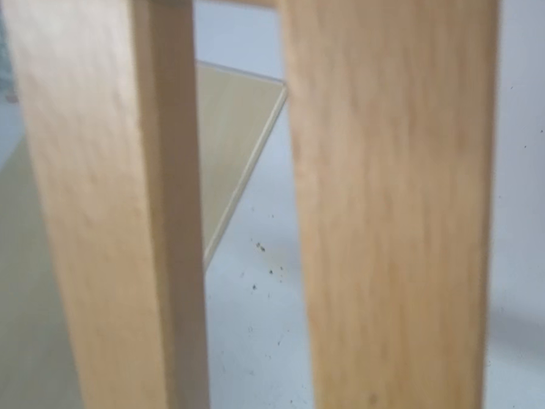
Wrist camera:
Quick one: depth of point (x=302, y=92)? 4.6 cm
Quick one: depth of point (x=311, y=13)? 4.3 cm
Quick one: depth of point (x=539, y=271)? 28.9 cm
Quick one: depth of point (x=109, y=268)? 7.3 cm
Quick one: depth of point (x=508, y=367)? 28.1 cm
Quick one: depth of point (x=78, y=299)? 7.8 cm
